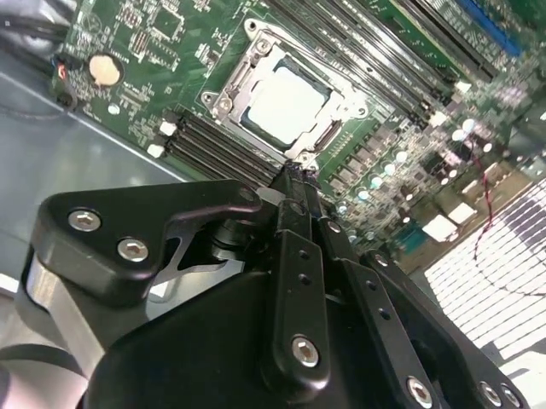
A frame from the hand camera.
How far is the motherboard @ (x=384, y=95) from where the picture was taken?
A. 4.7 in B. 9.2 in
B
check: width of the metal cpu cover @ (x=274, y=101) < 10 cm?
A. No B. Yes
B
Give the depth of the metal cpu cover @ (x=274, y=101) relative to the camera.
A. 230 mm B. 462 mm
A
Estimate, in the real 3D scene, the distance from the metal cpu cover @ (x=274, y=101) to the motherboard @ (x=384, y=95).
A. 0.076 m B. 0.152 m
A
